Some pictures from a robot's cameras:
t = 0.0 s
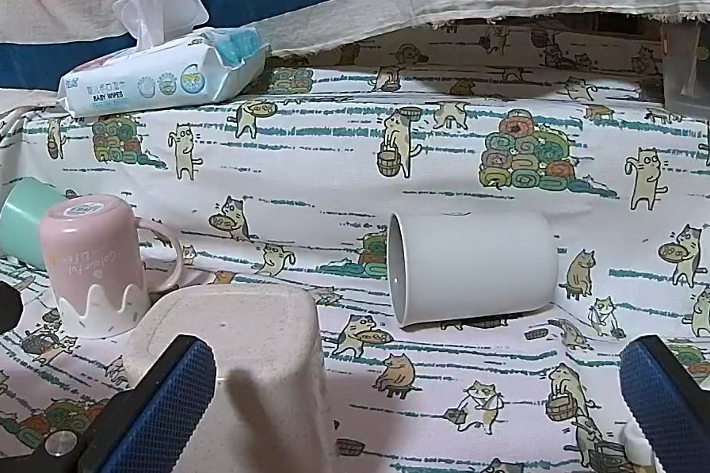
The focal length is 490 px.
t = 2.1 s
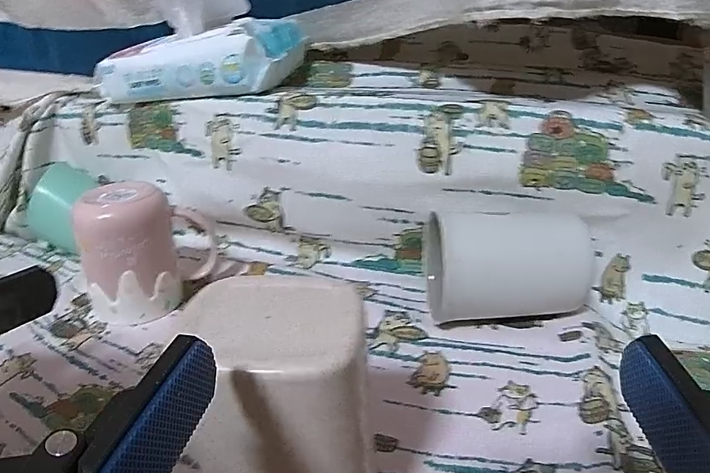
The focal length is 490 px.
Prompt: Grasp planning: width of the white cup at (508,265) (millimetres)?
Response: 73

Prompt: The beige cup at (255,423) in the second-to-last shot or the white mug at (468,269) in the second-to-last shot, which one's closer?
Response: beige cup

